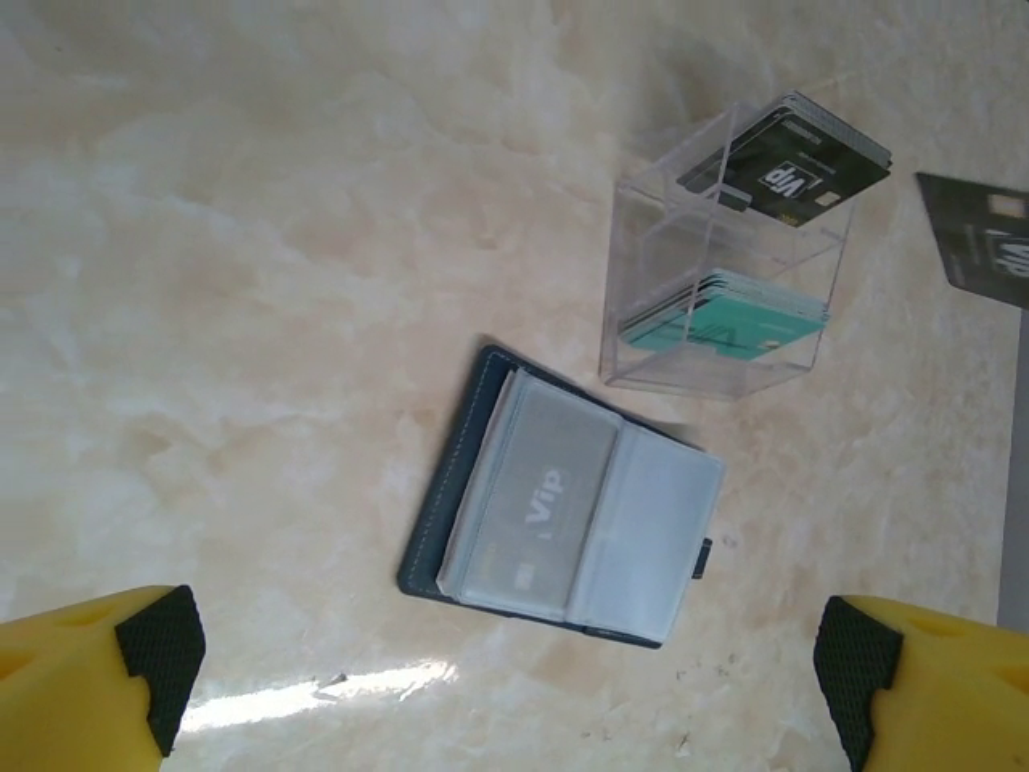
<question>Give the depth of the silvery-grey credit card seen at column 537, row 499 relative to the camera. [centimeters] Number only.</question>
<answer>26.7</answer>
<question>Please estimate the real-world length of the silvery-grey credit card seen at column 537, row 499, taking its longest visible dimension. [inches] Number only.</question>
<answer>3.7</answer>
